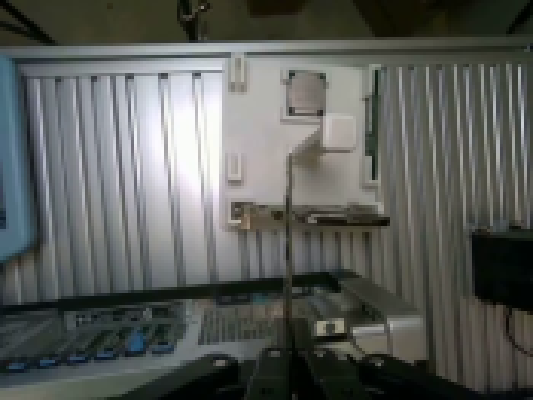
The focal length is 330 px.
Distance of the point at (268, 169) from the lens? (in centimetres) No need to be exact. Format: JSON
{"result_cm": 40}
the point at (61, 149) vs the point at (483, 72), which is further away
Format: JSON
{"result": "point at (483, 72)"}
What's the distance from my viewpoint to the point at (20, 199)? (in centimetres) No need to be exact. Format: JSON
{"result_cm": 34}
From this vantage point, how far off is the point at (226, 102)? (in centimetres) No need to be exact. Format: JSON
{"result_cm": 39}
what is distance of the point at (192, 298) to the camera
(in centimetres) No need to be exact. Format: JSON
{"result_cm": 38}
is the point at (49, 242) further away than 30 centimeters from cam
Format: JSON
{"result": true}
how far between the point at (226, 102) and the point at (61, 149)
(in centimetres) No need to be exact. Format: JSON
{"result_cm": 20}
